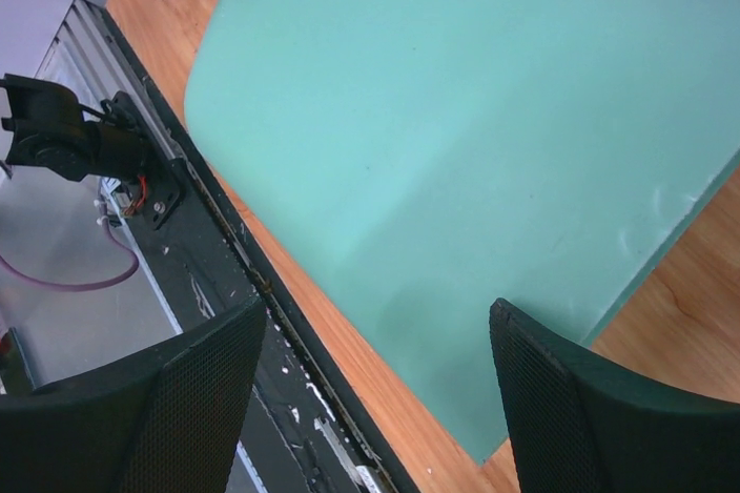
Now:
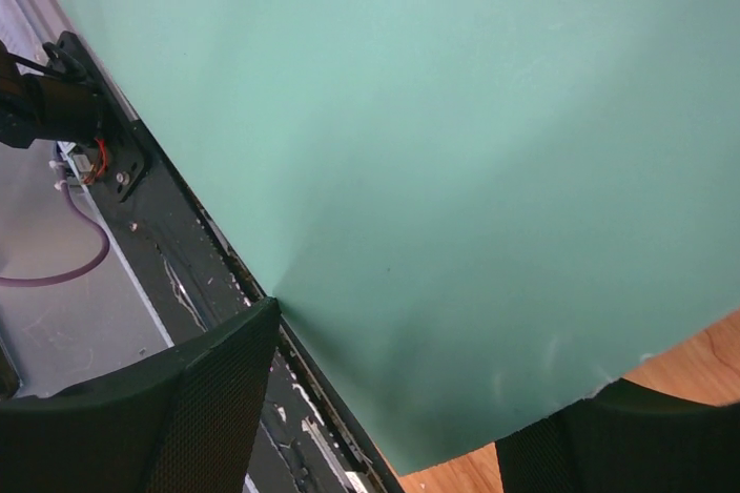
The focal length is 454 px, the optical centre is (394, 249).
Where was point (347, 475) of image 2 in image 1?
[358, 472]
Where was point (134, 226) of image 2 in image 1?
[165, 250]
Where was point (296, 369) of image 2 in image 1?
[310, 371]
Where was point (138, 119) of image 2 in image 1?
[176, 157]
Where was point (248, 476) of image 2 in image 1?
[261, 483]
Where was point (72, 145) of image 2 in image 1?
[116, 184]
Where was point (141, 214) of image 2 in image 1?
[173, 239]
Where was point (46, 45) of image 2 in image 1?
[103, 101]
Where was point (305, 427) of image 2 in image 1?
[317, 425]
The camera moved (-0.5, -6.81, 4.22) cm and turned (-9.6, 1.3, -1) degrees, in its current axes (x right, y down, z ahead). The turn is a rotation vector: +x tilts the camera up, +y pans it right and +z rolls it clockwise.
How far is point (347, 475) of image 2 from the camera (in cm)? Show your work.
Same point in image 1: (358, 472)
Lens distortion: small
Without the rotation = (358, 472) rotated by (9.6, -1.3, 1) degrees = (347, 384)
Disparity in y = 384 - 475 = -91 px
Pixels from centre = 384 - 249 = 135 px
Depth = (focal length × move down - pixels from centre × move ahead) / disparity = (454 × (-6.81) - 135 × 4.22) / (-91) = (-3091.74 - 569.7) / (-91) = -3661.44 / (-91) = 40.2 cm
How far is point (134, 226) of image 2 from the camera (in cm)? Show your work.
Same point in image 1: (165, 250)
Lens distortion: small
Without the rotation = (165, 250) rotated by (9.6, -1.3, 1) degrees = (149, 169)
Disparity in y = 169 - 226 = -57 px
Pixels from centre = 169 - 249 = -80 px
Depth = (focal length × move down - pixels from centre × move ahead) / disparity = (454 × (-6.81) - (-80) × 4.22) / (-57) = (-3091.74 - (-337.6)) / (-57) = -2754.14 / (-57) = 48.3 cm
